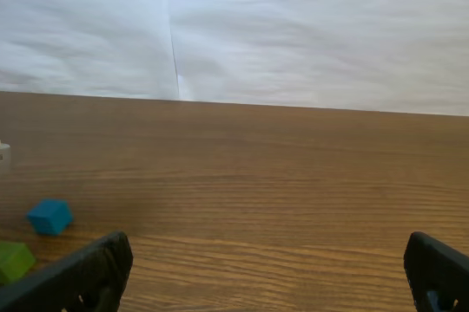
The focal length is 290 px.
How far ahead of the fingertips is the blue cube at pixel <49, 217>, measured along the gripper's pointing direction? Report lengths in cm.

Ignoring sideways offset, the blue cube at pixel <49, 217> is ahead of the fingertips along the approach axis by 15.9 centimetres.

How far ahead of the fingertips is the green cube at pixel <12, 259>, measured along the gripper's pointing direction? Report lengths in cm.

Ignoring sideways offset, the green cube at pixel <12, 259> is ahead of the fingertips along the approach axis by 10.4 centimetres.

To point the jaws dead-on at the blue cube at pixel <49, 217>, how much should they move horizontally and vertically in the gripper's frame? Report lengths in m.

The sideways and vertical offset from the gripper's axis to the blue cube at pixel <49, 217> is 0.237 metres left and 0.124 metres down.

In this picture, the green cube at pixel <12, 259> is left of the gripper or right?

With the gripper as reference, the green cube at pixel <12, 259> sits to the left.

